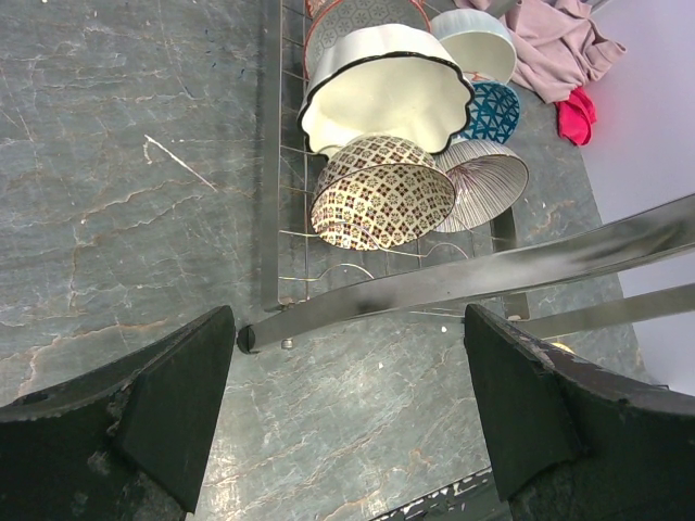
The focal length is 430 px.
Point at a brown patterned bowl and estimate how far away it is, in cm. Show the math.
Pixel: (382, 192)
Opposite edges: (315, 193), (454, 193)
Span in pixels = 454 - 315 = 139 px
True span ≈ 11.0 cm
Depth = focal length * true span / span in pixels = 430 * 11.0 / 139 = 34.0 cm
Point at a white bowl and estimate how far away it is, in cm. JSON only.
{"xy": [476, 38], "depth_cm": 41.0}
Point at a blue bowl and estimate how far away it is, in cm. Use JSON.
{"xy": [495, 111], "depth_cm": 41.2}
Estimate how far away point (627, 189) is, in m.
0.77
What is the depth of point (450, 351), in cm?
46.1
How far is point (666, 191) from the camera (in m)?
0.72
